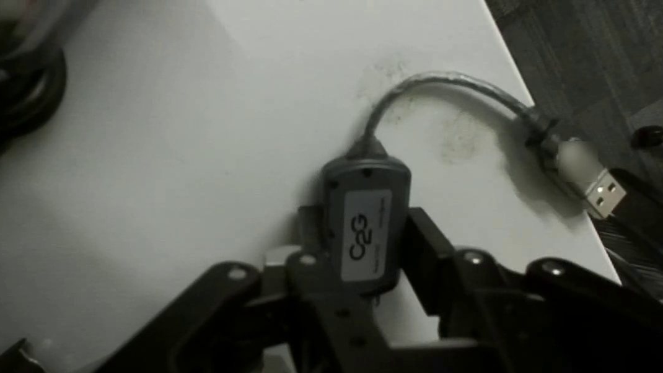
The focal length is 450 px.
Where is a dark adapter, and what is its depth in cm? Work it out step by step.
Position in the image: (364, 177)
Endpoints: (365, 295), (366, 138)
Apparent span = sqrt((366 - 365)^2 + (295 - 138)^2) = 157 px
Real span ≈ 5.6 cm
Depth = focal length * real span / apparent span = 450 * 5.6 / 157 = 16.1 cm
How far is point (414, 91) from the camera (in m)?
0.161
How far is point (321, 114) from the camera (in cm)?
16.4
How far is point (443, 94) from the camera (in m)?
0.161
